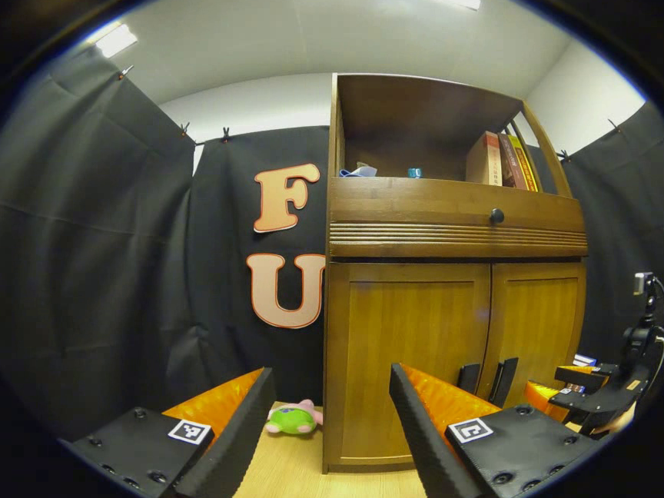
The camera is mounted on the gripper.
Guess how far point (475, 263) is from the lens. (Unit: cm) 36.9
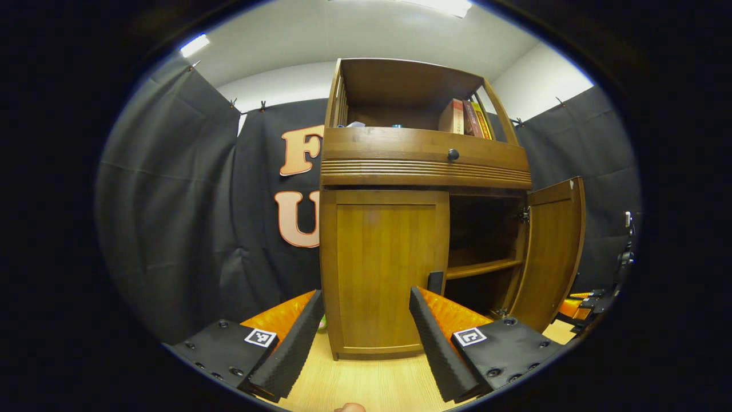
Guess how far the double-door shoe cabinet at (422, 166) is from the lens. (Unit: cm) 37.5
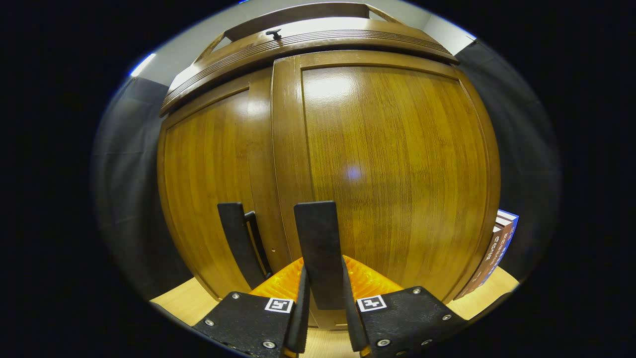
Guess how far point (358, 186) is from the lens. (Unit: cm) 15.2
